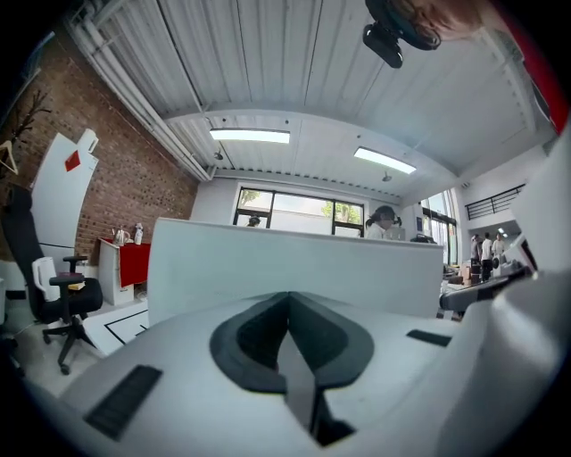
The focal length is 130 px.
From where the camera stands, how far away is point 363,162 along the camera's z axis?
231.3 cm

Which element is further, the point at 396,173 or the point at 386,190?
the point at 386,190

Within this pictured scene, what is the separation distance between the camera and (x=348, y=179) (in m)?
3.040

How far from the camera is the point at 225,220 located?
299.2 centimetres

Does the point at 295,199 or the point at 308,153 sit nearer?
the point at 308,153

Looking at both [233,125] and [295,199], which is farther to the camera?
[295,199]

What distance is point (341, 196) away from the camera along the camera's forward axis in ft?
10.968

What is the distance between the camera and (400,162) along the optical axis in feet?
5.233

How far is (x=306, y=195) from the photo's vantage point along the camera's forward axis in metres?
3.496

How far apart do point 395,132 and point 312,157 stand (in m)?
1.531

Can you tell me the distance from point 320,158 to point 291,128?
0.885m

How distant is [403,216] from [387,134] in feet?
9.958

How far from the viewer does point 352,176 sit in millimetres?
2864

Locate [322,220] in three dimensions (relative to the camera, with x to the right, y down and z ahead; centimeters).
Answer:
(94.3, -20.0, 342.7)

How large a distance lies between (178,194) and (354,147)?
3.593 metres

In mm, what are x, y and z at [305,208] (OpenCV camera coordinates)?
(504, -505, 3463)

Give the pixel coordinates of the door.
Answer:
(294, 263)

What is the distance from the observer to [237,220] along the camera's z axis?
324.3cm
